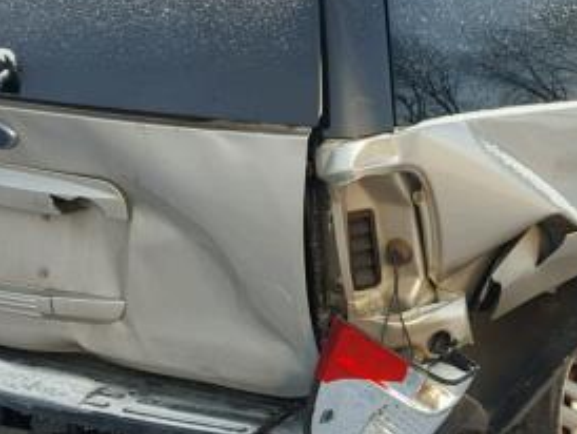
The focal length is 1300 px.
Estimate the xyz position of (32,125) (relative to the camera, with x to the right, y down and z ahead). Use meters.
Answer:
(-0.59, -0.21, 3.03)

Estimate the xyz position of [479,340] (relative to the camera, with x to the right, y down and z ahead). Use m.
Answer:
(0.44, 0.29, 3.02)

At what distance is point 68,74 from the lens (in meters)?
3.01

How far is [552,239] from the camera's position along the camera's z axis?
3.06m

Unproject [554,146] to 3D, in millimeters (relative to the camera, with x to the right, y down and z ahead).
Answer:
(651, -172, 3153)

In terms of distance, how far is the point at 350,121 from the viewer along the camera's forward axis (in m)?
2.68

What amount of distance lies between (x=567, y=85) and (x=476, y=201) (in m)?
0.60

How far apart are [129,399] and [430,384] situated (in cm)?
69

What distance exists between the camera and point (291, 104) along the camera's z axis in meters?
2.71

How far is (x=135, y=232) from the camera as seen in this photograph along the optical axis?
2961 millimetres

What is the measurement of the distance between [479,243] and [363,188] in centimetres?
32

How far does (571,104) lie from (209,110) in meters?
1.00

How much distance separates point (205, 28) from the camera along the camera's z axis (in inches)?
112

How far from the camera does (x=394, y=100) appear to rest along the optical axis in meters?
2.76

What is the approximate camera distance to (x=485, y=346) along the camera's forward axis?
303 centimetres

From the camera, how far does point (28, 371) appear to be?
3137 mm

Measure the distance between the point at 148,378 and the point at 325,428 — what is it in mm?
545
